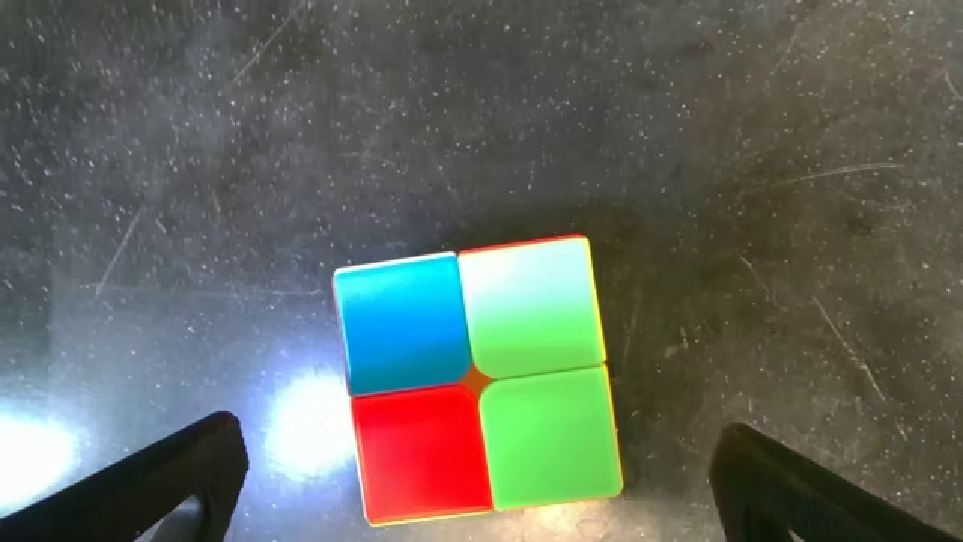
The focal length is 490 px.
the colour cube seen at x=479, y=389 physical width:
4.7 cm
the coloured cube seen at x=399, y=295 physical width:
2.3 cm
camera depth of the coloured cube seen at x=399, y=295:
9.2 cm
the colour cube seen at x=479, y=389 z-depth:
9.1 cm
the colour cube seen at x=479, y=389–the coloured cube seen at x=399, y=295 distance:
2.3 cm
